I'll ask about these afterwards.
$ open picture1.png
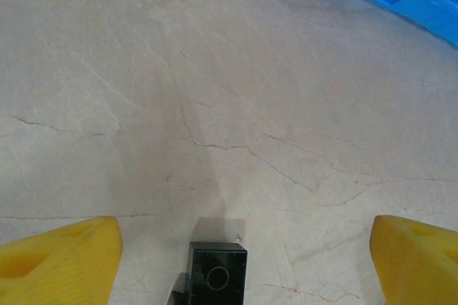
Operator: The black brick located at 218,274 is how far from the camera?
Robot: 17.7 cm.
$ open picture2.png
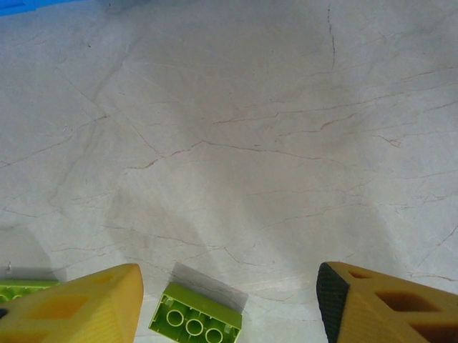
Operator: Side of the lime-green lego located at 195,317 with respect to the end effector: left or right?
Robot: Left.
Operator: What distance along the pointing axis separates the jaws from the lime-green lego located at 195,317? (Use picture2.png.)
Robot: 7.3 cm.
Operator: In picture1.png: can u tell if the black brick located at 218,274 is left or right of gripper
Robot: Left.
